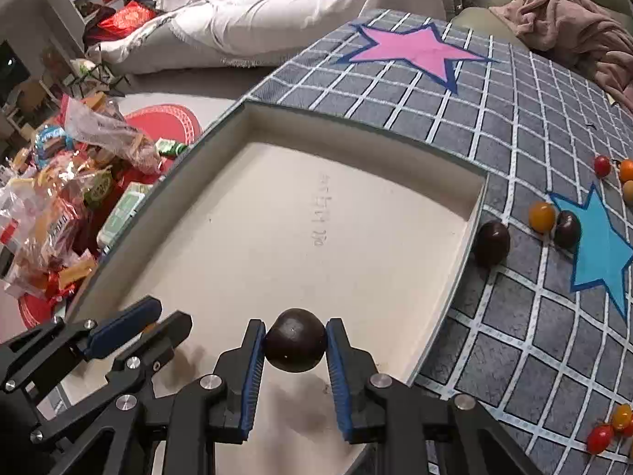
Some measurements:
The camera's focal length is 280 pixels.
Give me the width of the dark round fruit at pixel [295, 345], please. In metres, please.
Approx. 0.025 metres
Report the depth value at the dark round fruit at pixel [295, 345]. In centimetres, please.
Approx. 10.6 centimetres
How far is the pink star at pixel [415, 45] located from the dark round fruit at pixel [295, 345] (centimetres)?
Approx. 40.8 centimetres
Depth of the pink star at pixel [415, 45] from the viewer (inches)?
Approx. 11.1 inches
